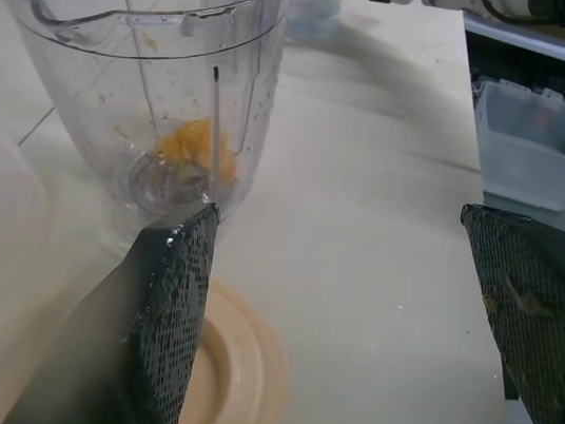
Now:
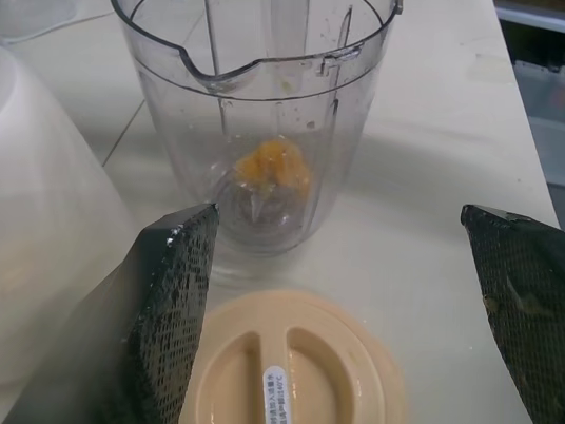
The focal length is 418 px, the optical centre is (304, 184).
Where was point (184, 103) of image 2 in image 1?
[55, 57]
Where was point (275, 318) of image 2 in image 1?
hidden
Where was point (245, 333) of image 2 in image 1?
hidden
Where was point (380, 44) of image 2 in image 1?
[264, 13]
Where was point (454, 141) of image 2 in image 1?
[402, 143]
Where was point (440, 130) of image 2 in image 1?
[390, 131]
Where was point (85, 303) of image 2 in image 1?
on the gripper
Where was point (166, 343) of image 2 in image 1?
on the gripper
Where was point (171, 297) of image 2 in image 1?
on the gripper
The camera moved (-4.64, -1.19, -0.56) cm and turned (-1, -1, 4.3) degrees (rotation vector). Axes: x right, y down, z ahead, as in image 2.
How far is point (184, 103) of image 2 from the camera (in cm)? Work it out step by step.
Same point in image 1: (55, 57)
Lens distortion: small
Corrected for the turn = (55, 57) rotated by (1, 1, -4.3) degrees = (55, 69)
Parallax in x = 55 − 184 = -129 px
Pixels from centre = 55 − 304 = -249 px
Depth = (focal length × move right − pixels from centre × move ahead) / parallax = (418 × (-4.64) − (-249) × (-0.56)) / (-129) = (-1939.52 − 139.44) / (-129) = -2078.96 / (-129) = 16.1 cm
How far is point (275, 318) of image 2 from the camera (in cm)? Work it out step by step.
Same point in image 1: hidden, so can't triangulate
Depth by eye ≈ 23.1 cm
